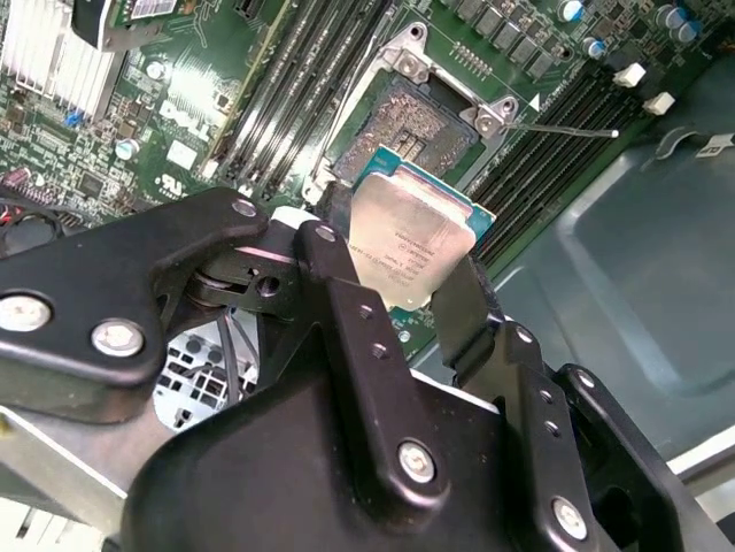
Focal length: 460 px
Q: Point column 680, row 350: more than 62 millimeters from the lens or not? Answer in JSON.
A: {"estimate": true}
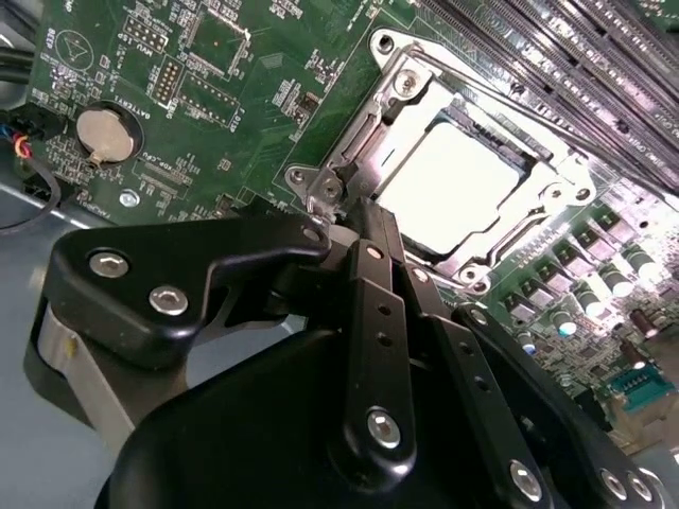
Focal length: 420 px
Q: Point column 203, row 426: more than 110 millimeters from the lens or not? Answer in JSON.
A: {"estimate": false}
